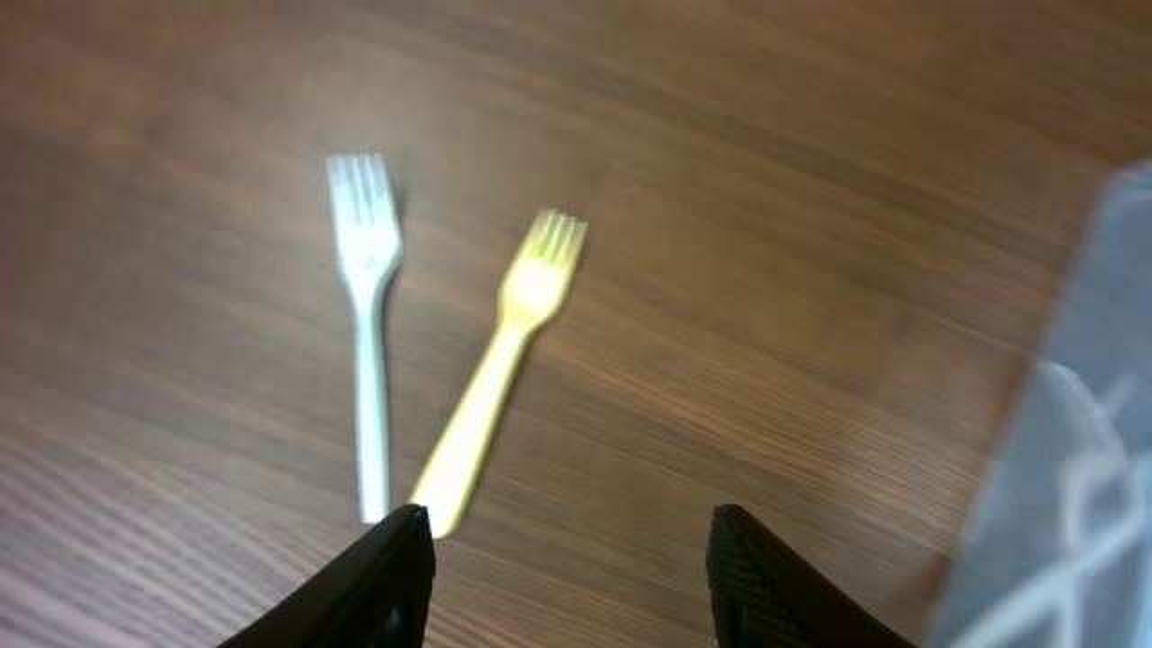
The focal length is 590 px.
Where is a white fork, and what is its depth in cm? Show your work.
Pixel: (369, 249)
Edge pixels: (359, 155), (388, 458)
Apparent span = sqrt((388 - 359)**2 + (458 - 155)**2) = 304 px
Physical span ~ 14.6 cm
Depth = focal length * physical span / apparent span = 590 * 14.6 / 304 = 28.3 cm
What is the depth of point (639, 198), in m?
0.29
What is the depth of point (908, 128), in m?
0.29
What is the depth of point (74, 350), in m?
0.27
